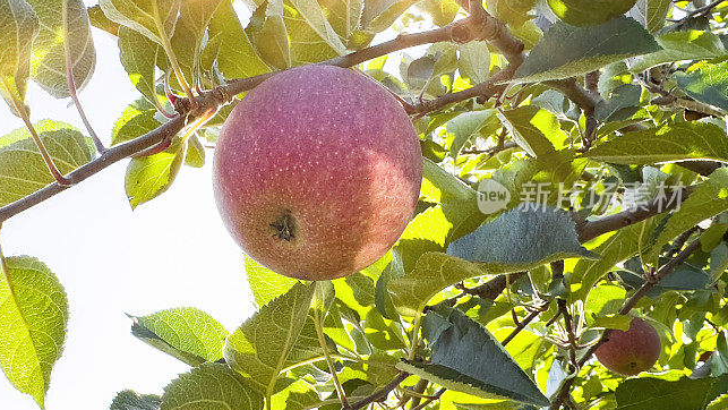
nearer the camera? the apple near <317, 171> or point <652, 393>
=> The apple near <317, 171>.
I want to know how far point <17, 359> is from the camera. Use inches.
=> 15.3 inches.
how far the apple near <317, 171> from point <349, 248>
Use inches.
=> 1.2 inches.
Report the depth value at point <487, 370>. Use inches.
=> 12.9 inches.
